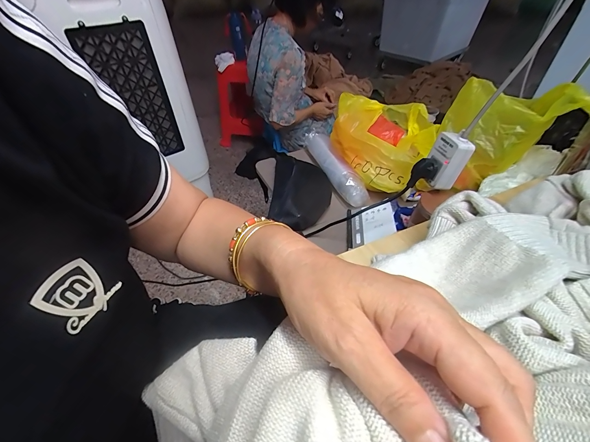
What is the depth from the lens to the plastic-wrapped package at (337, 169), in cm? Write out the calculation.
Opposite edges: (310, 132), (363, 206)
True size across the view ≈ 24.7 cm
Apparent size = √((363 - 310)² + (206 - 132)²) = 91 px
Focal length ≈ 280 px
Distance from the camera = focal length × true size / apparent size = 280 × 24.7 / 91 = 76.0 cm
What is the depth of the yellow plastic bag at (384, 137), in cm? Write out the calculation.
Opposite edges: (330, 135), (437, 135)
True size across the view ≈ 27.5 cm
Apparent size = 437 - 330 = 107 px
Distance from the camera = focal length × true size / apparent size = 280 × 27.5 / 107 = 72.0 cm
